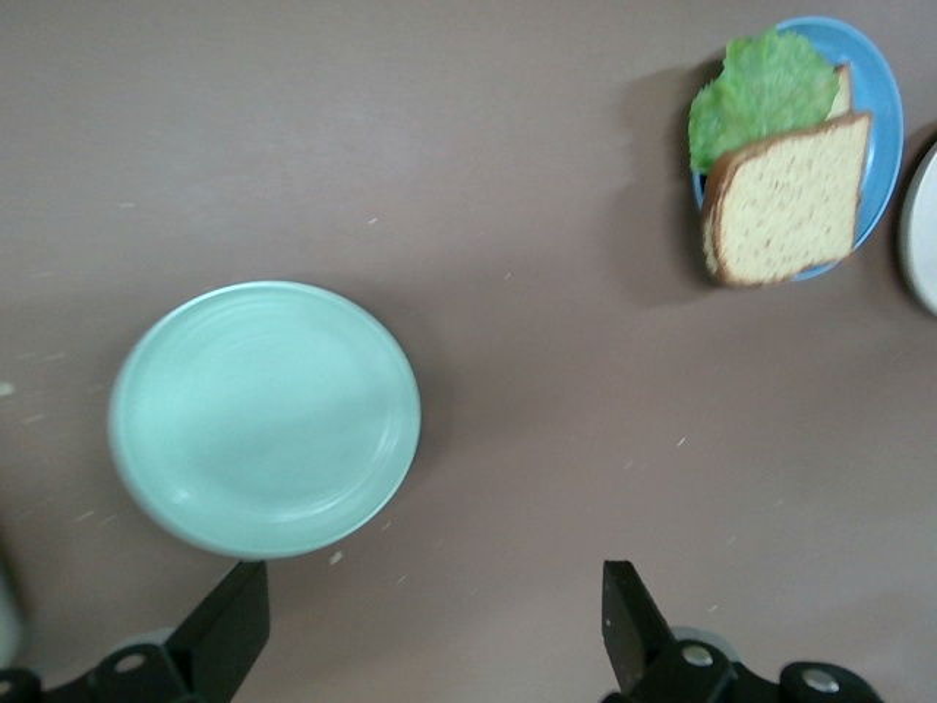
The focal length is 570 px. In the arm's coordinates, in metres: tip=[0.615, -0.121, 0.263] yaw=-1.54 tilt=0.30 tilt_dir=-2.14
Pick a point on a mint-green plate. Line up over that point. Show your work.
Mint-green plate: at (265, 406)
Where the gripper would land: (368, 358)
Error right in the image ≈ -0.074 m
Error up in the image ≈ -0.031 m
Image right, in the arm's axes = (cos(yaw), sin(yaw)) = (cos(-1.54), sin(-1.54)) = (0.031, -1.000)
Image up, in the arm's axes = (-sin(yaw), cos(yaw)) = (1.000, 0.031)
Move = error right · image right + error up · image up = -0.074 · (0.031, -1.000) + (-0.031) · (1.000, 0.031) = (-0.033, 0.073) m
Goal = tip + move = (0.615, -0.121) + (-0.033, 0.073) = (0.582, -0.048) m
Length of the move = √((-0.033)² + 0.073²) = 0.080 m
Already lined up (within 0.02 m)? 0.080 ≥ 0.02, so no
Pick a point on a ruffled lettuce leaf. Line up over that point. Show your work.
Ruffled lettuce leaf: at (776, 87)
Where the gripper would land: (368, 358)
Error right in the image ≈ 0.302 m
Error up in the image ≈ 0.183 m
Image right, in the arm's axes = (cos(yaw), sin(yaw)) = (cos(-1.54), sin(-1.54)) = (0.031, -1.000)
Image up, in the arm's axes = (-sin(yaw), cos(yaw)) = (1.000, 0.031)
Move = error right · image right + error up · image up = 0.302 · (0.031, -1.000) + 0.183 · (1.000, 0.031) = (0.192, -0.296) m
Goal = tip + move = (0.615, -0.121) + (0.192, -0.296) = (0.807, -0.417) m
Length of the move = √(0.192² + (-0.296)²) = 0.353 m
Already lined up (within 0.02 m)? 0.353 ≥ 0.02, so no
